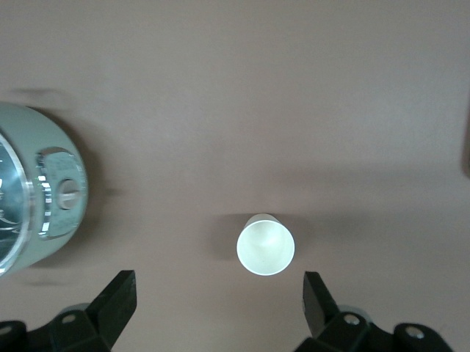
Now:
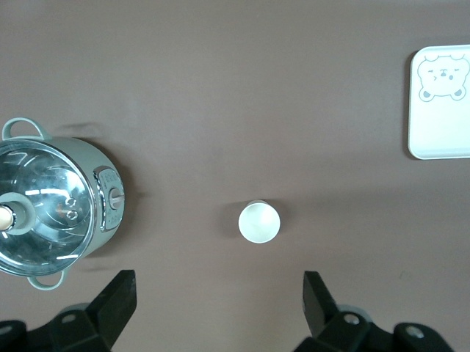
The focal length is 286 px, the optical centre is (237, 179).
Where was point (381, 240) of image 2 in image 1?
[420, 282]
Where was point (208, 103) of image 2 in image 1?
[211, 79]
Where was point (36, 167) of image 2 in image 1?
out of view
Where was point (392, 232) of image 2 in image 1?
[436, 272]
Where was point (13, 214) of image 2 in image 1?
out of view
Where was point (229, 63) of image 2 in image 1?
[245, 28]
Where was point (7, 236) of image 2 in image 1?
out of view
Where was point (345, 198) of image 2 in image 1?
[379, 222]
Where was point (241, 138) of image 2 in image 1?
[251, 130]
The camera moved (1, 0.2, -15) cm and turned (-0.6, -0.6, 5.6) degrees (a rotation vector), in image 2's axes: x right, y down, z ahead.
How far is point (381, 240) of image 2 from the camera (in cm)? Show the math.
In image 1: (420, 282)
Lens distortion: small
With the camera's turn undone = (420, 282) rotated by (0.6, 0.6, -5.6) degrees = (433, 261)
Shift in x = 433 − 381 = 52 px
Pixels from centre = 433 − 237 = 196 px
Depth = (focal length × move right − pixels from centre × move ahead) / shift = (286 × 1 − 196 × (-15)) / 52 = (286 − (-2940)) / 52 = 3226 / 52 = 62.0 cm
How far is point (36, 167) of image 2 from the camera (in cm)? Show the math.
In image 1: out of view, so can't triangulate
Estimated depth ≈ 52.9 cm
